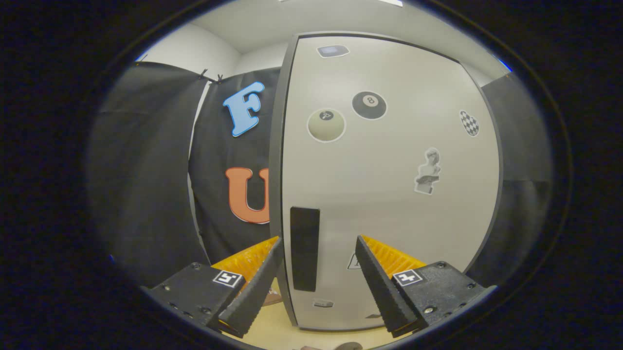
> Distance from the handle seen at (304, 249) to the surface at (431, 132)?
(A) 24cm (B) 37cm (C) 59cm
A
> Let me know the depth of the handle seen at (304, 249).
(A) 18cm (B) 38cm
A
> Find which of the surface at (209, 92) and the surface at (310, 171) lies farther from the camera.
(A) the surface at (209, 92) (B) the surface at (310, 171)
A
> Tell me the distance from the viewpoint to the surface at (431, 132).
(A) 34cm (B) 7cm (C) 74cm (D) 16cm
D
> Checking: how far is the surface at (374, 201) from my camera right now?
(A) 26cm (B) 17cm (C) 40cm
B
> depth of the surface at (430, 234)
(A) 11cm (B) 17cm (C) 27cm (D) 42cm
B
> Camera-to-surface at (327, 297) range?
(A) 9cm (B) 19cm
B
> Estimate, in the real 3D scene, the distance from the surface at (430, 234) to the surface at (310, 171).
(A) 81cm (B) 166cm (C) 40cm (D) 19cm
D
